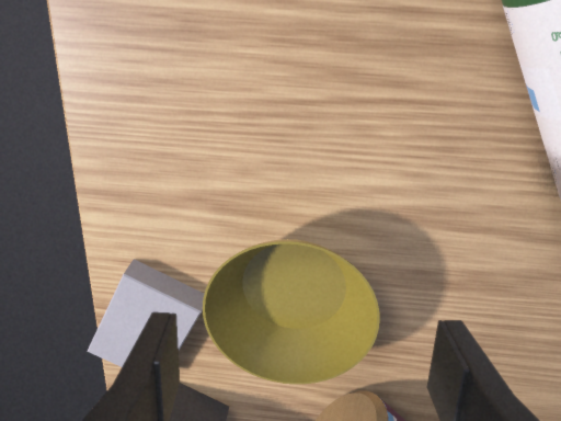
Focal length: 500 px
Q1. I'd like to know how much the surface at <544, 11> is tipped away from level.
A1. 51 degrees.

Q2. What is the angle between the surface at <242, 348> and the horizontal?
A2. 62 degrees.

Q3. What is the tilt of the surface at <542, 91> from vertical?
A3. 18 degrees.

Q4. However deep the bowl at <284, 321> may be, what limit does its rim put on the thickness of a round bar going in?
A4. 8.5 cm.

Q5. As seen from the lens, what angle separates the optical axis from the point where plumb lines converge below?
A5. 27 degrees.

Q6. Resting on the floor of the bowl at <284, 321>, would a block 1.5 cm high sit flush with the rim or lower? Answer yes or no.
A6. Yes.

